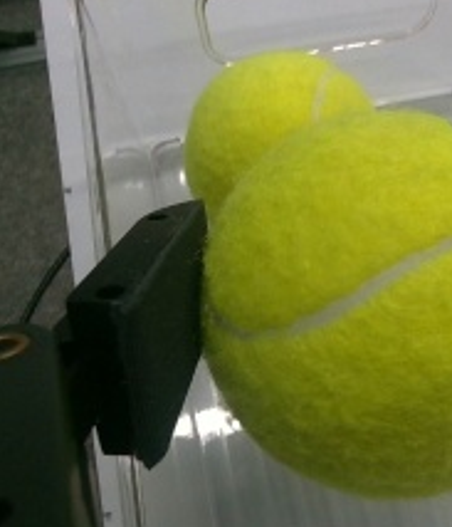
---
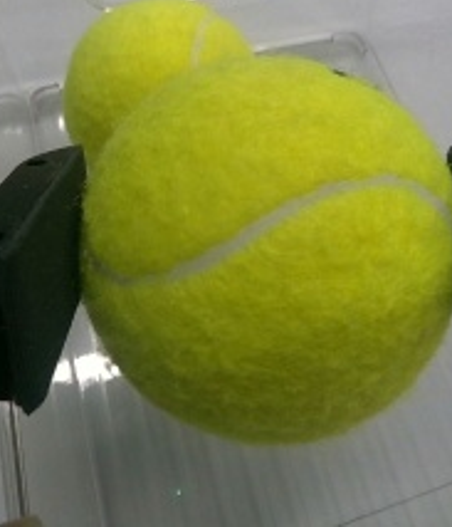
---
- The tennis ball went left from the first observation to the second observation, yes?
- yes
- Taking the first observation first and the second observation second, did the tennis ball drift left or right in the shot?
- left
